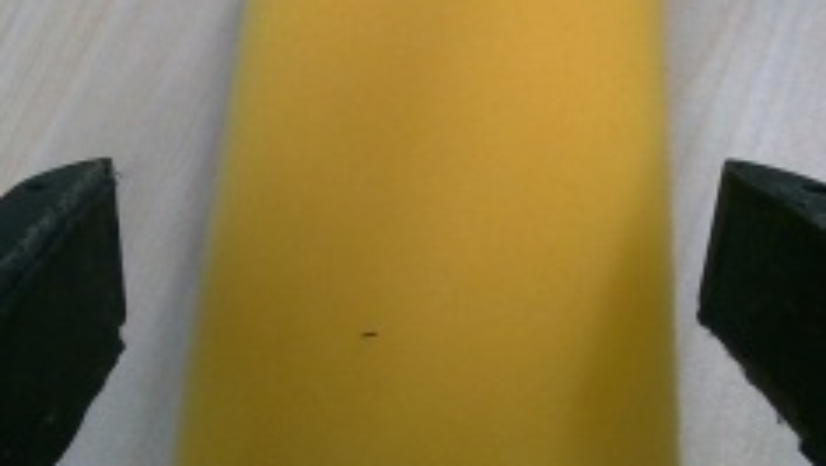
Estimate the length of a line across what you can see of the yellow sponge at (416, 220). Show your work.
Real size ≈ 6.8 cm
Edge pixels: (215, 220), (666, 220)
Size in pixels = 666 - 215 = 451 px
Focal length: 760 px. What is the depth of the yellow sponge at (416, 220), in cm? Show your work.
Distance from the camera = focal length × real size / size in pixels = 760 × 6.8 / 451 = 11.5 cm
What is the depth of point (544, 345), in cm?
10.7
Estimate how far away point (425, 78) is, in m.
0.12
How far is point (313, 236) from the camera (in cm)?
11.5
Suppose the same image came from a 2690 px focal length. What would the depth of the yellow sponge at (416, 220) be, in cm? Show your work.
Distance from the camera = focal length × real size / size in pixels = 2690 × 6.8 / 451 = 40.6 cm
